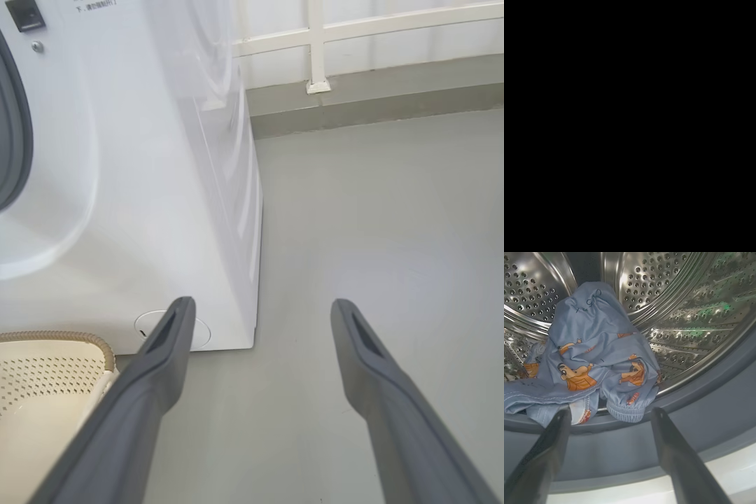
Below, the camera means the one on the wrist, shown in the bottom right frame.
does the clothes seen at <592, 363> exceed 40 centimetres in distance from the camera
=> no
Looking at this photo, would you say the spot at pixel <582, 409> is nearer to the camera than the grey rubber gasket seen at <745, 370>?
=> no
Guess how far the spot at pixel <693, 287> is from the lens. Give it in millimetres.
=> 398
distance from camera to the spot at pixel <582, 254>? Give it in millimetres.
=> 352
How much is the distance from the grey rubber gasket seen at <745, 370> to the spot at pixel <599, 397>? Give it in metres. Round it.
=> 0.14
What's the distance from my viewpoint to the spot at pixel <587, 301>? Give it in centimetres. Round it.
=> 24
